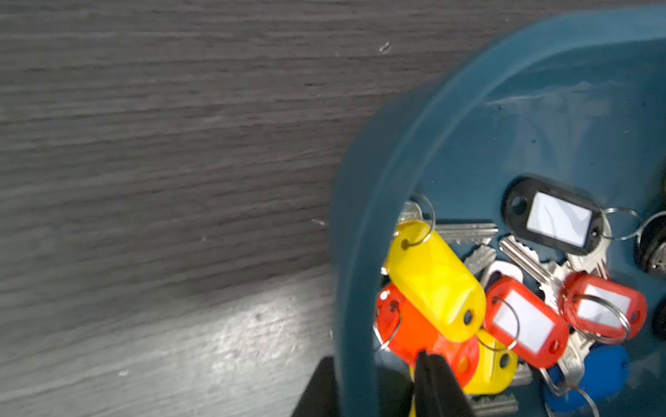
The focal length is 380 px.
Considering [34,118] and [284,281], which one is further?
[284,281]

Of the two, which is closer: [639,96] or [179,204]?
[179,204]

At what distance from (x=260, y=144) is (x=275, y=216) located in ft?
0.069

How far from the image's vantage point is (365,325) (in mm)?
66

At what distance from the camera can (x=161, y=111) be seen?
4.06 inches

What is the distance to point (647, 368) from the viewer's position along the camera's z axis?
0.531ft

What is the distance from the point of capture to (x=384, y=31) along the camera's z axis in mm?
112

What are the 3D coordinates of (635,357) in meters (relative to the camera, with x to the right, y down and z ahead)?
(0.136, 0.063, 0.162)

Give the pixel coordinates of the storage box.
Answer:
(643,76)

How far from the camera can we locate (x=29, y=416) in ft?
0.378

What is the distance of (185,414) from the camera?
0.126 metres

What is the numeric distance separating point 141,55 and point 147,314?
67mm

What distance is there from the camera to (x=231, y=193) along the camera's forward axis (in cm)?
11.3

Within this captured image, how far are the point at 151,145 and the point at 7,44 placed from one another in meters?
0.036

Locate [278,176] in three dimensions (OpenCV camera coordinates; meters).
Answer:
(-0.016, -0.009, 0.115)

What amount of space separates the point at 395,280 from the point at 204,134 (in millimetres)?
66

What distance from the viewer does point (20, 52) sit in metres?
0.093
